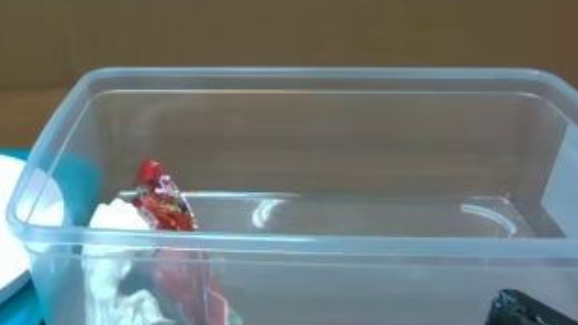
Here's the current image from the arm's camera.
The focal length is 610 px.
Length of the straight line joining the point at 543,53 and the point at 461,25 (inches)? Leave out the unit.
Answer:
3.5
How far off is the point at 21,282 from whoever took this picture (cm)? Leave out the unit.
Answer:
34.0
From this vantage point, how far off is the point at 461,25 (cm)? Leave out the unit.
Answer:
60.5
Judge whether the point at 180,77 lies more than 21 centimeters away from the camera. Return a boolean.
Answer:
True
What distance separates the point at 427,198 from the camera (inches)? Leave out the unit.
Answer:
18.0
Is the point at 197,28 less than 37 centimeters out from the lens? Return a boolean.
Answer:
False
